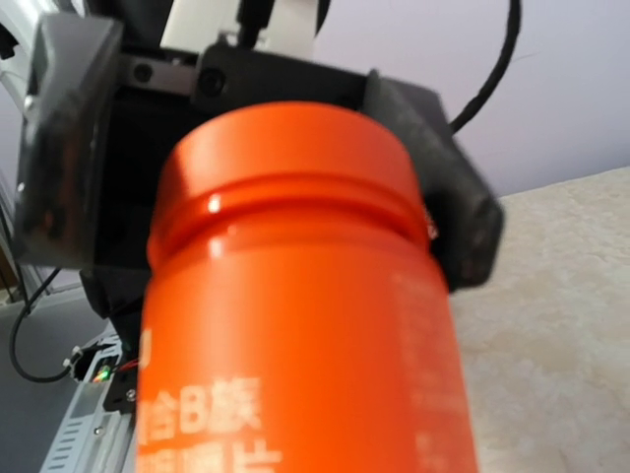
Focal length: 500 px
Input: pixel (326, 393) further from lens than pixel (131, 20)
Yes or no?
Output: no
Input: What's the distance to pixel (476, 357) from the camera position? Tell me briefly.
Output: 418 mm from the camera.
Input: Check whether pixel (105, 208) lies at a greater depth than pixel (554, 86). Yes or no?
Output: no
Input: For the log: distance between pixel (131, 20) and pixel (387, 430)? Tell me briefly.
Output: Around 195 mm.
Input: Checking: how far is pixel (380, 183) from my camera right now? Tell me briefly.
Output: Approximately 72 mm.
